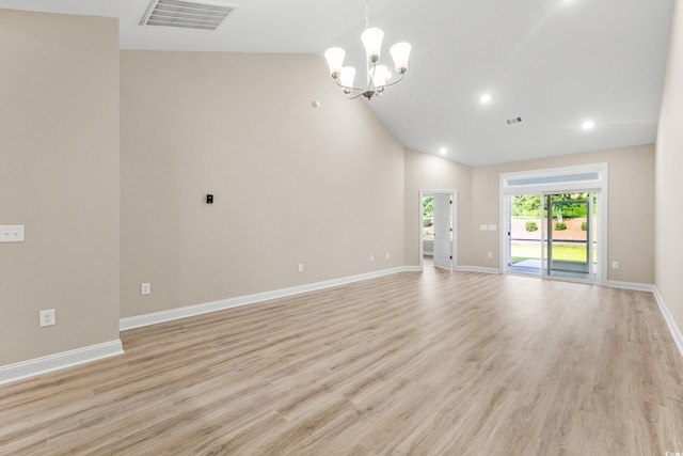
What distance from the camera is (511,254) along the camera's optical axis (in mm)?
7766

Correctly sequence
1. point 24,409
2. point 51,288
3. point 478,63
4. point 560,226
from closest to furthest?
1. point 24,409
2. point 51,288
3. point 478,63
4. point 560,226

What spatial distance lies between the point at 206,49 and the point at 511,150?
608 cm

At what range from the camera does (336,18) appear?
4.13 m

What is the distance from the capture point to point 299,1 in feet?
11.4

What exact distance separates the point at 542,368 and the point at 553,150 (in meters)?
5.45

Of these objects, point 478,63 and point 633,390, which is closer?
point 633,390

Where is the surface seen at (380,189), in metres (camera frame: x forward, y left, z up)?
(7.08, -0.87, 0.86)

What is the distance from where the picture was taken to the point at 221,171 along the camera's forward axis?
4.34 m

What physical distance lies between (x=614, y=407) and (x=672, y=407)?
15.2 inches

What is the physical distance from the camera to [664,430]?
72.0 inches

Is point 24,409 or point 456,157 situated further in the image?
point 456,157

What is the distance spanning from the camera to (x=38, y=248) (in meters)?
2.57

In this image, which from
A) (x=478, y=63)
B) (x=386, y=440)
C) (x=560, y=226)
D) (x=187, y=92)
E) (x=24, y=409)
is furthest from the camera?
(x=560, y=226)

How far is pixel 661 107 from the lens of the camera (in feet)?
15.1

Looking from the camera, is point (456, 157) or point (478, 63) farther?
point (456, 157)

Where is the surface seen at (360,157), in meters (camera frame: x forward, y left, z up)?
(6.52, -0.38, 1.45)

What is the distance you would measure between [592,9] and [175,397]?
5486 mm

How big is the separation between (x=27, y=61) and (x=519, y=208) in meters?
8.47

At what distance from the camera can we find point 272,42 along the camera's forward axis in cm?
441

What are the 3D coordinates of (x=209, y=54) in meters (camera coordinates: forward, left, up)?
(4.20, 1.74, 2.28)

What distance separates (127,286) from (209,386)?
1966 millimetres

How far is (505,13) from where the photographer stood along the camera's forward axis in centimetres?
386
